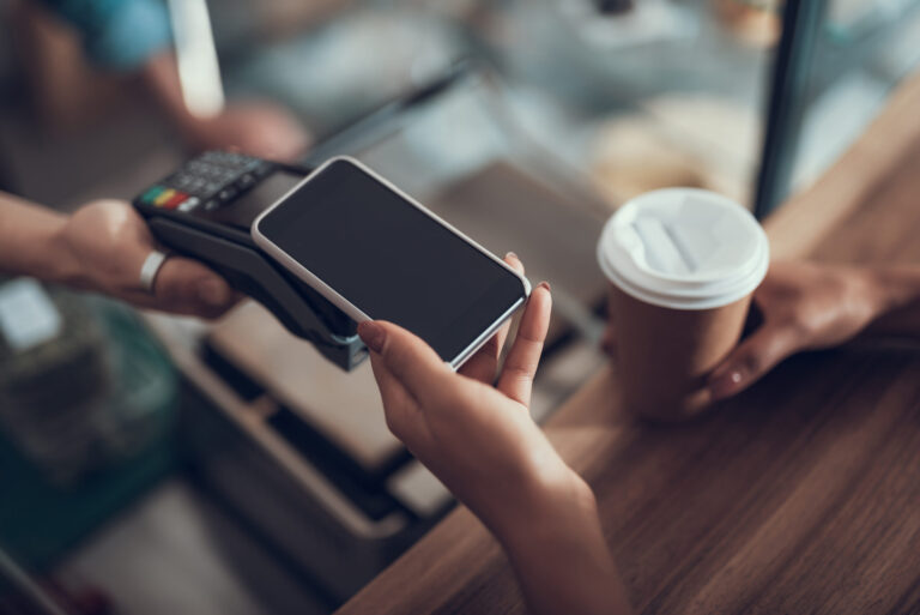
Input: How much distance separates the camera from the white cup lid? Reply in plain English.
Output: The white cup lid sits 65.6 centimeters from the camera.
Input: How much distance separates the camera from the paper coffee cup? Reply in plain English.
Output: The paper coffee cup sits 61.9 centimeters from the camera.
Input: How much distance separates the camera from the white phone case near <346, 302>? Reply in plain English.
Output: The white phone case near <346, 302> sits 60.9 centimeters from the camera.
Input: How much distance separates the camera from the card payment terminal? Reply in plain English.
Output: The card payment terminal sits 66.4 centimeters from the camera.
Input: How much distance separates the camera from the spot at pixel <805, 371>? Reply in plain English.
Output: The spot at pixel <805, 371> sits 71.1 centimeters from the camera.
